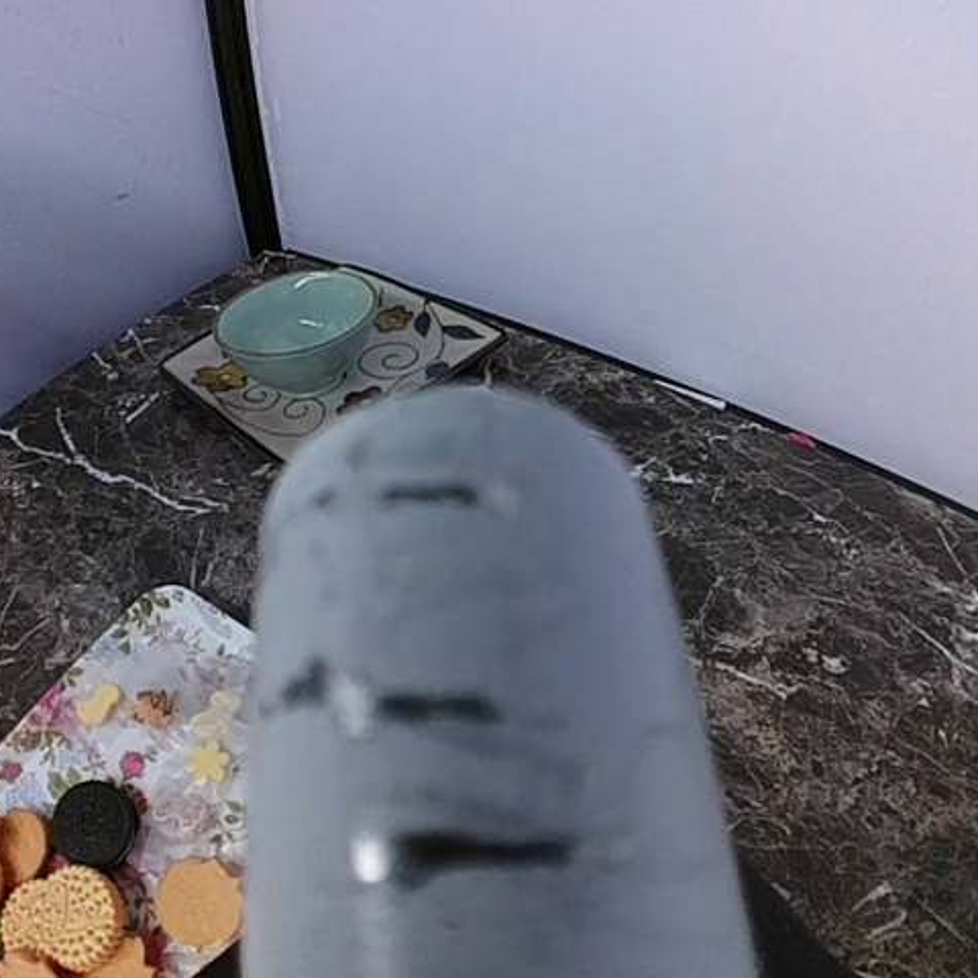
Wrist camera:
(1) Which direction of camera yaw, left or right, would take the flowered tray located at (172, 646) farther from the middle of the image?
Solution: right
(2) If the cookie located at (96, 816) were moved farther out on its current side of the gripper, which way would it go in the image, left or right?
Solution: left
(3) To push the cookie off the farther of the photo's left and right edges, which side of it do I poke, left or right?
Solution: left
